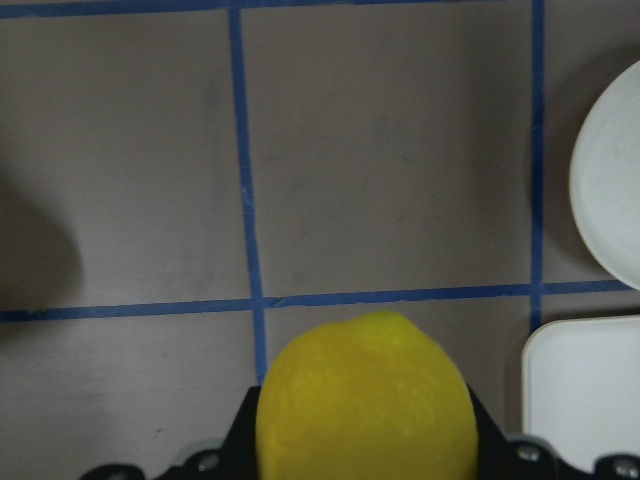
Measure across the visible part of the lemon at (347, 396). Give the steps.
Real size ≈ 5.9 cm
Endpoints: (260, 396), (469, 396)
Size in pixels = 469 − 260 = 209 px
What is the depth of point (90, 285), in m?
0.39
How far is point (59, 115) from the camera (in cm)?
36.5
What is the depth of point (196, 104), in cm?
36.7
